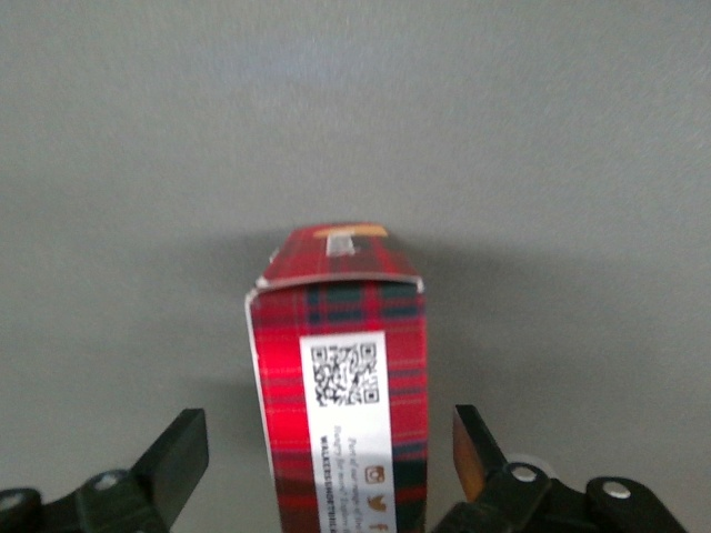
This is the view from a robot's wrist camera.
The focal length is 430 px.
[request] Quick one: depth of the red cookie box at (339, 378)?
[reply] 11.2 cm
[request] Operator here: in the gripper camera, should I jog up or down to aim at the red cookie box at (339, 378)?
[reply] up
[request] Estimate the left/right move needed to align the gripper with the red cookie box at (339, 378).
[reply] right 0.7 cm
